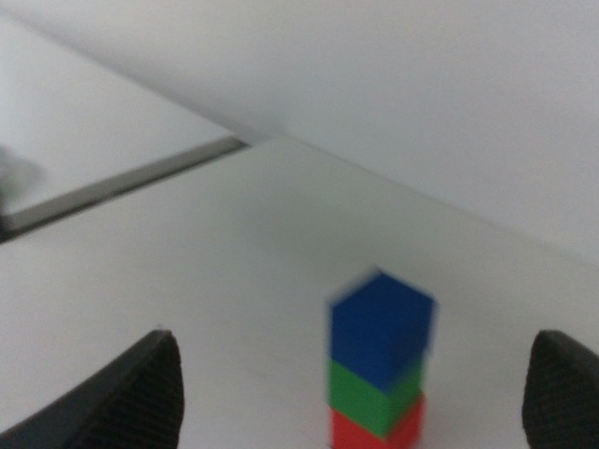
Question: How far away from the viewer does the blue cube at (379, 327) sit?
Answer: 32.7 cm

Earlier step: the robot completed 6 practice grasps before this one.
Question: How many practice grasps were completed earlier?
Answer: 6 practice grasps

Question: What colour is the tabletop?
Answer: The tabletop is a pale grey or off-white.

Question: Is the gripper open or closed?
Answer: It's open.

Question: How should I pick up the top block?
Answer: Grip it gently by opposite sides and lift straight up so the blocks below don't topple.

